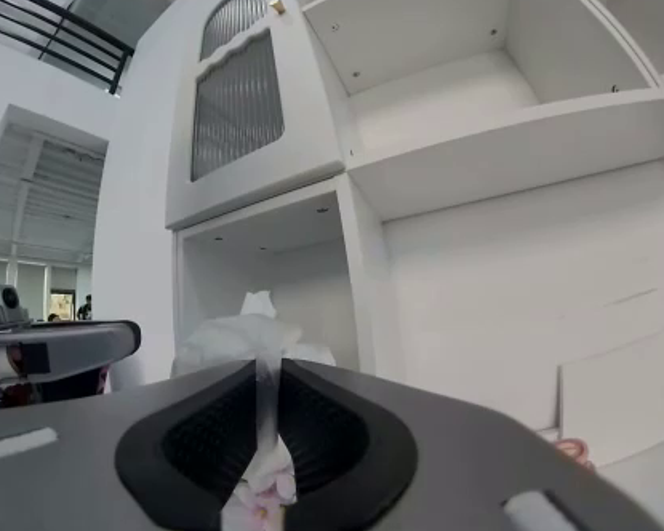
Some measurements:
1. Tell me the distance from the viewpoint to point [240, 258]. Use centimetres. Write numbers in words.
Forty-six centimetres.
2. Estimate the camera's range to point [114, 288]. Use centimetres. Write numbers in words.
Ninety-one centimetres.
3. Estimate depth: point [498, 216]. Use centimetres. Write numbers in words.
Forty centimetres.
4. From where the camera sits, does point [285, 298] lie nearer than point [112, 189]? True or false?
True.
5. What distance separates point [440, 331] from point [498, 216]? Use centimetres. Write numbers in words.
Twenty-three centimetres.
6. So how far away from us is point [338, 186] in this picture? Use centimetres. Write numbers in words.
Twenty-four centimetres.
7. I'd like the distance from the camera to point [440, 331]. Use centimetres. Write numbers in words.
Forty-three centimetres.
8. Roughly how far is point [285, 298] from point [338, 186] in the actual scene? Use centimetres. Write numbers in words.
Thirty-four centimetres.
